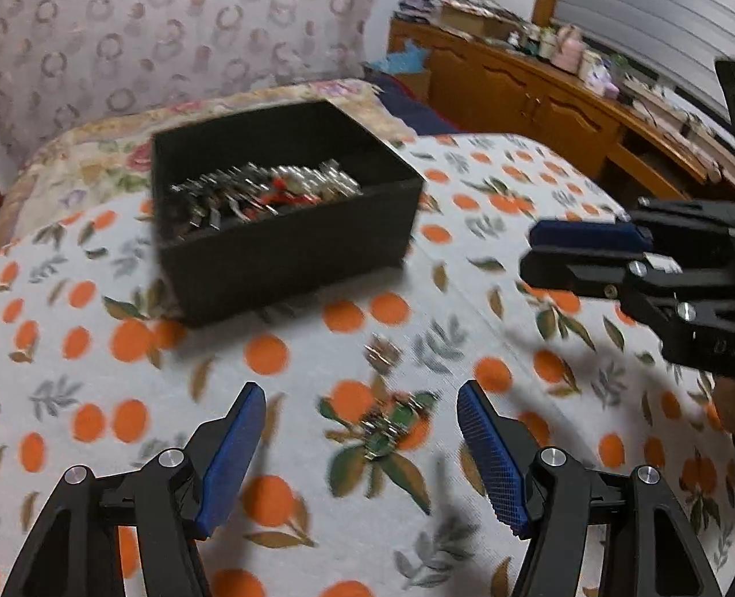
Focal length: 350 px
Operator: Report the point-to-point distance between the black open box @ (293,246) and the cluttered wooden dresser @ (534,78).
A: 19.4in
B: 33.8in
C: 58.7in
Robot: C: 58.7in
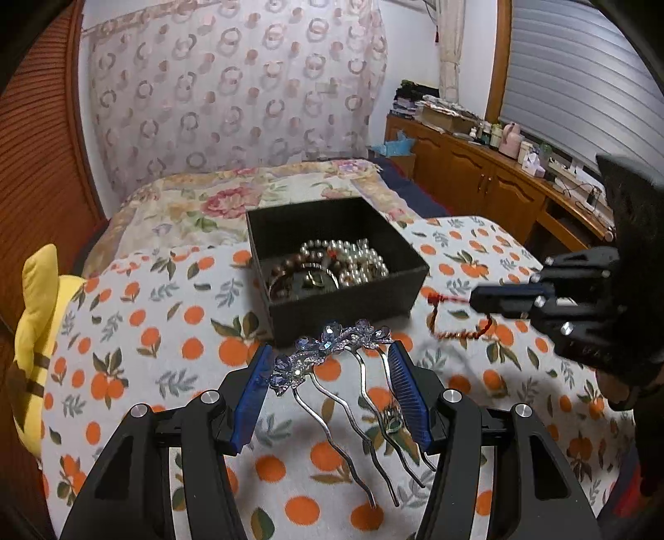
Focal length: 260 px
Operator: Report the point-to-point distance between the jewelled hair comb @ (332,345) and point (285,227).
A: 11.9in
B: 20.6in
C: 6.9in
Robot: C: 6.9in
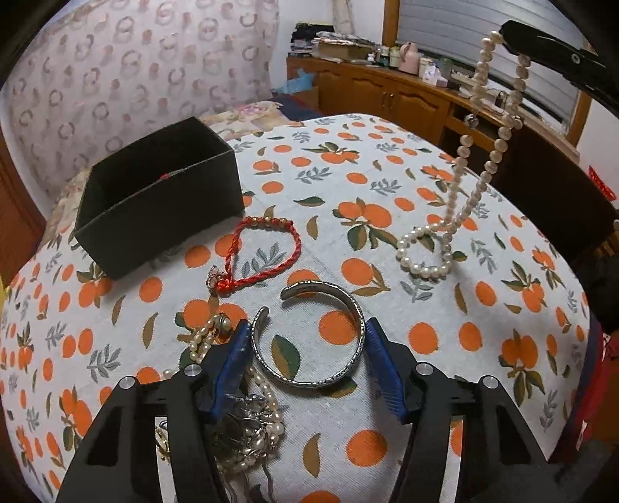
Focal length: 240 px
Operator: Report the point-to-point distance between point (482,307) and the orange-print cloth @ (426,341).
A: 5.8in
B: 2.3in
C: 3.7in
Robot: B: 2.3in
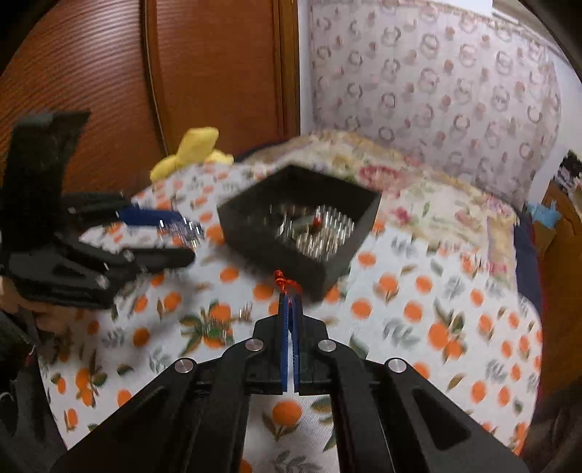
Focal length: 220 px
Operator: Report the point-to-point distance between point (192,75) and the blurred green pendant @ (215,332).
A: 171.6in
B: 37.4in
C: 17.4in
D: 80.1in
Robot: B: 37.4in
